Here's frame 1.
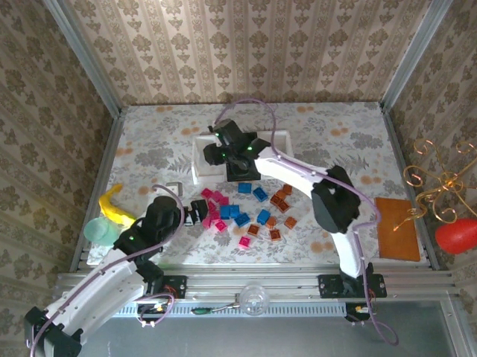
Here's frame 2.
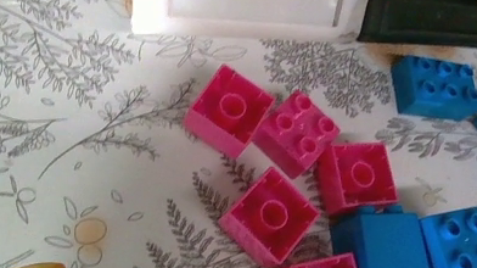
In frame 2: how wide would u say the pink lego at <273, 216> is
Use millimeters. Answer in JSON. {"estimate_mm": 35}
